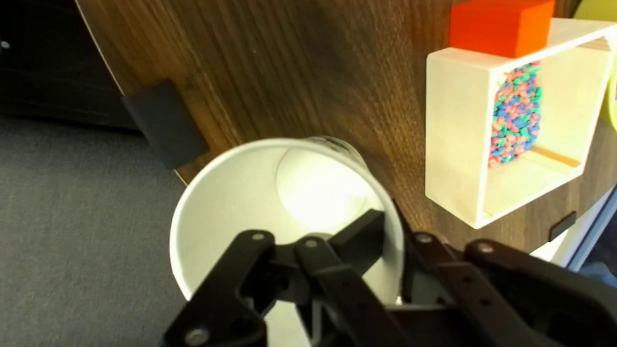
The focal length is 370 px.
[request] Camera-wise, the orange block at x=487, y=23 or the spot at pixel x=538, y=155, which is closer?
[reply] orange block at x=487, y=23
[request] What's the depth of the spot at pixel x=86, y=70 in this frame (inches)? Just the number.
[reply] 39.2
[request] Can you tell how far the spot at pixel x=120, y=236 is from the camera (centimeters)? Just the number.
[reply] 80.6
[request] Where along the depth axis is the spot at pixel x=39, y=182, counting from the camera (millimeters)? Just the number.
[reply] 706
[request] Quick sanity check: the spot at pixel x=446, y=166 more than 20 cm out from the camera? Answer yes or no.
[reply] yes
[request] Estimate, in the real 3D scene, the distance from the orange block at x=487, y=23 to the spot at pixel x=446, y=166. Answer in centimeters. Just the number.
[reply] 11.5
